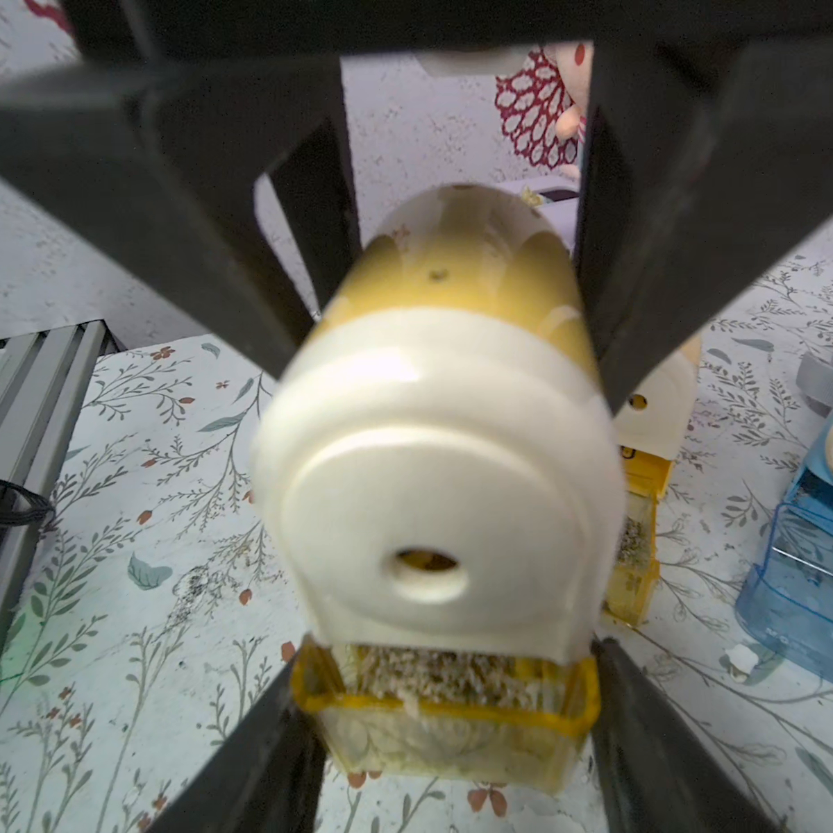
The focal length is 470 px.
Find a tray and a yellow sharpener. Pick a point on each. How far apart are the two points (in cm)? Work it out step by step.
Tray: at (450, 727), depth ≈ 7.3 cm
Yellow sharpener: at (434, 446), depth ≈ 4.6 cm
Gap in the image plane ≈ 4.3 cm
Depth gap = 7.3 - 4.6 = 2.7 cm
Straight-line distance = sqrt(gap in the image plane^2 + depth gap^2) = sqrt(4.3^2 + 2.7^2) = 5.1 cm
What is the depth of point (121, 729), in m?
0.174
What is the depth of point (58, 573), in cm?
22.5
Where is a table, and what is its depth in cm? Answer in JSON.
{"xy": [162, 577], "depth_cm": 22.3}
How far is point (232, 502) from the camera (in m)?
0.259
